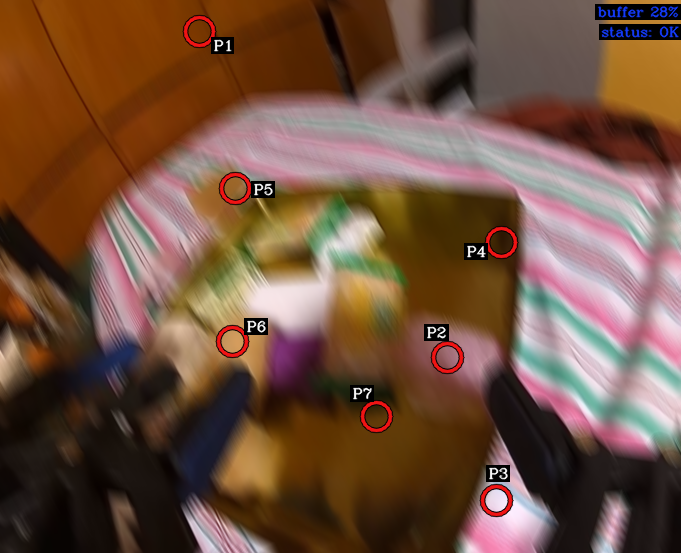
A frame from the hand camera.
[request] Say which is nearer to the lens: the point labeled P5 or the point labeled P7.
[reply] point labeled P7
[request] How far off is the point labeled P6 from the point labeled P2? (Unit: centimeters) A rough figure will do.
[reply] 14
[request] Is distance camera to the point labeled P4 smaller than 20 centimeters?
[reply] No.
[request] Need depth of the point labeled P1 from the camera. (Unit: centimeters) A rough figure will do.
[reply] 66
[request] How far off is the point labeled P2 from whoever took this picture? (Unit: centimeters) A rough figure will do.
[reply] 18
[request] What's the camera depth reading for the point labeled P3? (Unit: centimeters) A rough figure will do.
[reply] 15
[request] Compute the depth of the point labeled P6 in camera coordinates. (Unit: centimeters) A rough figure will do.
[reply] 21
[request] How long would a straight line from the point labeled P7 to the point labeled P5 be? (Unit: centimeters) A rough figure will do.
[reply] 35
